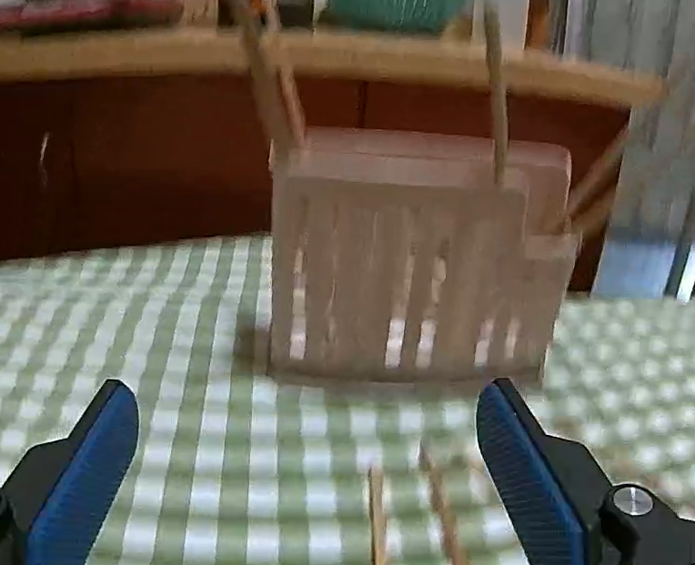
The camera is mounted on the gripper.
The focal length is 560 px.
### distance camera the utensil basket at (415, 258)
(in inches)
It's 11.9 inches away.

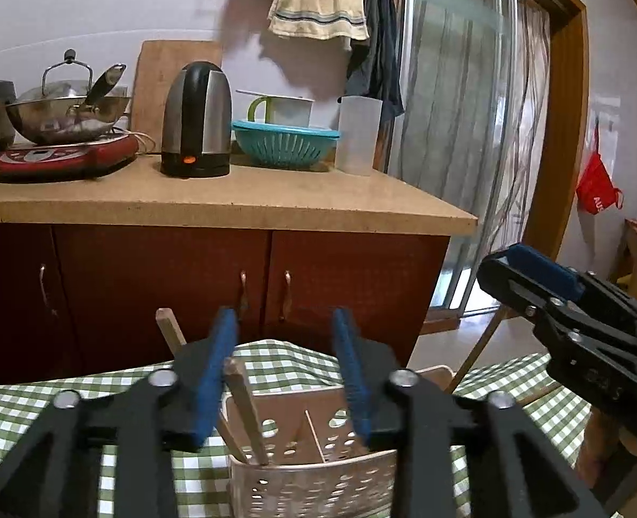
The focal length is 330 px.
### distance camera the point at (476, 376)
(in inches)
It's 19.1 inches away.

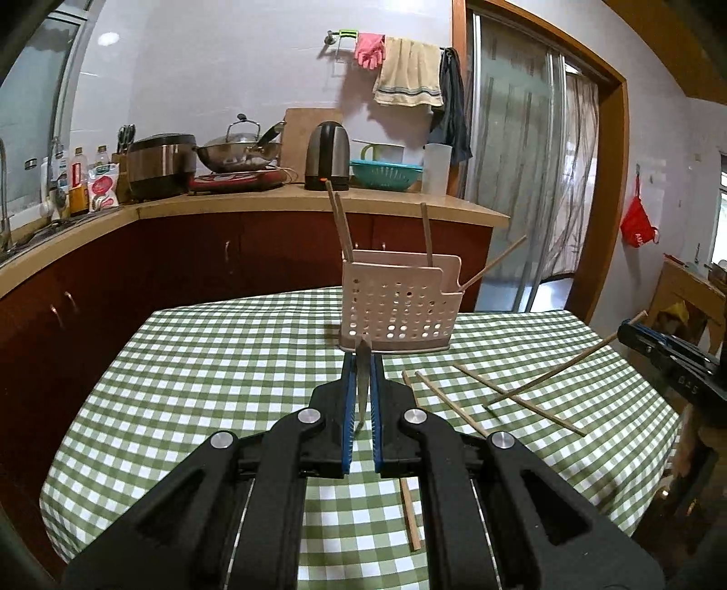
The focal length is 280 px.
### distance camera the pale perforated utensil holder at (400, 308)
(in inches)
It's 15.7 inches away.

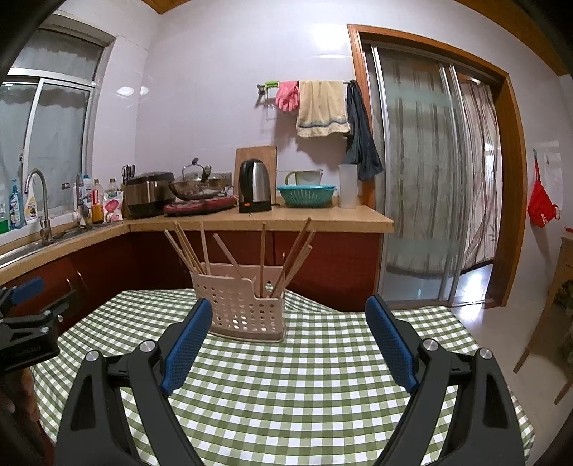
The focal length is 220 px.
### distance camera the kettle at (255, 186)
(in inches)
It's 35.1 inches away.

